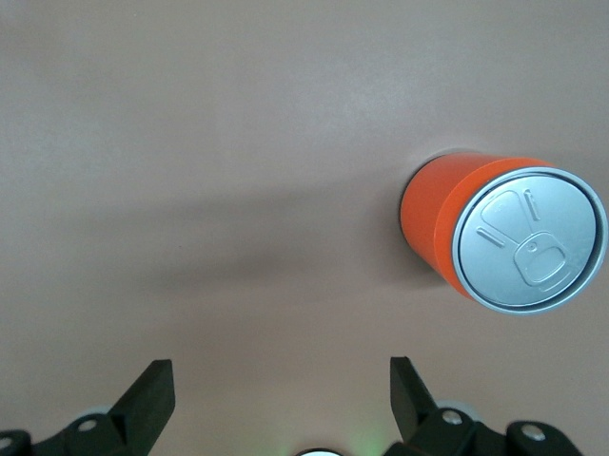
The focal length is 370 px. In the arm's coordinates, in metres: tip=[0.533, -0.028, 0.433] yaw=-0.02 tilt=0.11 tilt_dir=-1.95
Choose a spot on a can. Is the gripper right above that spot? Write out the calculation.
Can: at (510, 228)
Spot straight below the gripper: (307, 207)
Gap right in the image ≈ 0.220 m
Gap up in the image ≈ 0.008 m (measured parallel to the ground, though from here the point appears below the landing spot)
Image right, in the arm's axes = (cos(yaw), sin(yaw)) = (cos(-0.02), sin(-0.02)) = (1.000, -0.020)
Image up, in the arm's axes = (-sin(yaw), cos(yaw)) = (0.020, 1.000)
Move = gap right · image right + gap up · image up = 0.220 · (1.000, -0.020) + 0.008 · (0.020, 1.000) = (0.220, 0.004) m
Goal = tip + move = (0.533, -0.028) + (0.220, 0.004) = (0.753, -0.024) m
Length of the move = √(0.220² + 0.004²) = 0.220 m
Lined up (within 0.02 m)? 0.220 ≥ 0.02, so no
